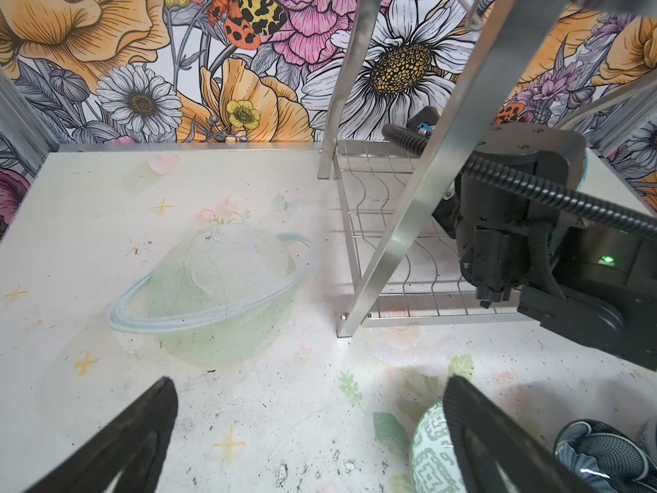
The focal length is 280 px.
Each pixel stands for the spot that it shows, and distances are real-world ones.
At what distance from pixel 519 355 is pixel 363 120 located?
449 millimetres

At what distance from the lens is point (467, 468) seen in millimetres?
90

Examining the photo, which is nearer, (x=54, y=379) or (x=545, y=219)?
(x=545, y=219)

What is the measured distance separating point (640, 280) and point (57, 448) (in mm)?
489

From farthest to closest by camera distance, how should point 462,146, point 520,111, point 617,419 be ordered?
point 520,111 → point 617,419 → point 462,146

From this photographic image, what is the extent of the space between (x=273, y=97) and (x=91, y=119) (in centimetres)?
32.2

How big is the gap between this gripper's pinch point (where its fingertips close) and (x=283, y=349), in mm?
263

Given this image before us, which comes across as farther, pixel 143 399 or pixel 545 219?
pixel 545 219

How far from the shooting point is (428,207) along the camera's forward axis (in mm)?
168

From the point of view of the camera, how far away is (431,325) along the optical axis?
1.276 ft

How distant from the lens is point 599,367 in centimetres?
39.6

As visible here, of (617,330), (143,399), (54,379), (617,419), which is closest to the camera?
(143,399)

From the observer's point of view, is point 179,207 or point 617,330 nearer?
point 617,330

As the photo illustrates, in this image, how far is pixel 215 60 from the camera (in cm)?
42.0

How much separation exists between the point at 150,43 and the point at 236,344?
16.69 inches

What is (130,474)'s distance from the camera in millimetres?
72

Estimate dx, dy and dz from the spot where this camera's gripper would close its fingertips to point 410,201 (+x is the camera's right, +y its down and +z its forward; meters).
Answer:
(0.054, -0.073, 0.069)

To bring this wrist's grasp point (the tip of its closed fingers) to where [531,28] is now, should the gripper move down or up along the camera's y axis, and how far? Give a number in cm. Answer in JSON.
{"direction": "up", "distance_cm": 11.8}

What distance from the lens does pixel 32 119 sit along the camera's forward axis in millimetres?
425

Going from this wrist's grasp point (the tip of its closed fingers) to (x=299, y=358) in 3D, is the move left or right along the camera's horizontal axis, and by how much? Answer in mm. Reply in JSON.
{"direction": "left", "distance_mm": 31}

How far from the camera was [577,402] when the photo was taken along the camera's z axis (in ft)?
1.205

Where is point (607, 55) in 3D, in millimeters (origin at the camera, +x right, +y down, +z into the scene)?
(521, -335, 540)

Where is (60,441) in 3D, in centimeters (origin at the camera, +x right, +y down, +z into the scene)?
(-26.9, 18.3, 26.6)

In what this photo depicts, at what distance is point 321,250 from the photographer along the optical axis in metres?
0.424

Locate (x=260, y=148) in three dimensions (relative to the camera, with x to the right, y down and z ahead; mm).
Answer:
(-138, -182, 537)

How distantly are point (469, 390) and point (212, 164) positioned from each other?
498 mm

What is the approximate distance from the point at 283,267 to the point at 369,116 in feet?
1.128
